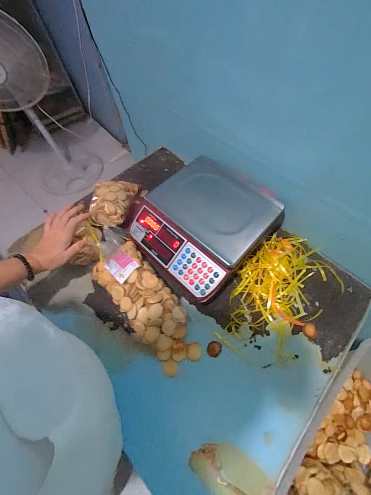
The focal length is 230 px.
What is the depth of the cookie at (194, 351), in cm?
49.2
